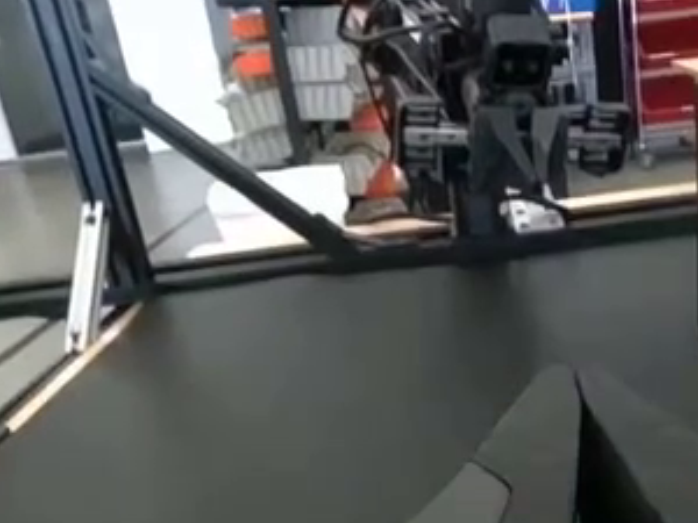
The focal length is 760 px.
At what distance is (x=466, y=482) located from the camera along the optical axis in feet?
0.225

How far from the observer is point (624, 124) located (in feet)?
1.840

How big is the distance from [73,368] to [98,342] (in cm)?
5.3

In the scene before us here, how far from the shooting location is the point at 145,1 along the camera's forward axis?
493.2 centimetres

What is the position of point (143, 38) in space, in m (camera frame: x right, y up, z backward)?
(-1.242, 1.390, -5.004)

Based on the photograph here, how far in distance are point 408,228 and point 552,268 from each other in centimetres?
19.7

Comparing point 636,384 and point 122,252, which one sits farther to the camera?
point 122,252

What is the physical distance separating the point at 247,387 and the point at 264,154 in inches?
94.44

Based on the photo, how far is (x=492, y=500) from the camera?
0.064 m

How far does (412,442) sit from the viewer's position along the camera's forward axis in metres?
0.450

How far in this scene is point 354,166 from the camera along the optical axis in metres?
3.034

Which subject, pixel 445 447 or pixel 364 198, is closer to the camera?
pixel 445 447

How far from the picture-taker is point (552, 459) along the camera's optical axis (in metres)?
0.072

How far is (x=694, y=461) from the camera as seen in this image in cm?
6.8

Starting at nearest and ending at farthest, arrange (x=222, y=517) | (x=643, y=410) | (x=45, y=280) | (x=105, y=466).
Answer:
1. (x=643, y=410)
2. (x=222, y=517)
3. (x=105, y=466)
4. (x=45, y=280)

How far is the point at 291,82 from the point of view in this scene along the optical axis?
2792mm

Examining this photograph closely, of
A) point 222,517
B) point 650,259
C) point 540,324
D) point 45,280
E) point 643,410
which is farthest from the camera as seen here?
point 45,280

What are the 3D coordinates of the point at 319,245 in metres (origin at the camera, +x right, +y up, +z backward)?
(-0.025, 0.016, -0.774)

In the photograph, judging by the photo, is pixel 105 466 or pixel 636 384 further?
pixel 105 466

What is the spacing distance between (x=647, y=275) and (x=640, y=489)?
605mm

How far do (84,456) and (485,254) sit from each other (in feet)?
1.292

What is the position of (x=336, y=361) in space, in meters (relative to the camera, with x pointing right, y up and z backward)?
(-0.007, -0.076, -0.582)

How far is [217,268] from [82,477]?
0.353 metres
